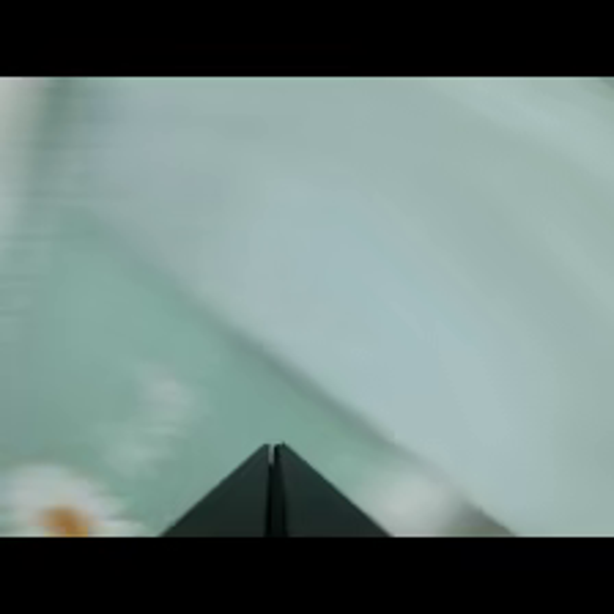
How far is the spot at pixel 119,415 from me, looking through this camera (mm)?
493 mm
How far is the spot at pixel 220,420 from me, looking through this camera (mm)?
468 mm
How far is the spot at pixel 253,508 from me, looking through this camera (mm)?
146 mm
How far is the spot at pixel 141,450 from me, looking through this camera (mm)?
499 mm
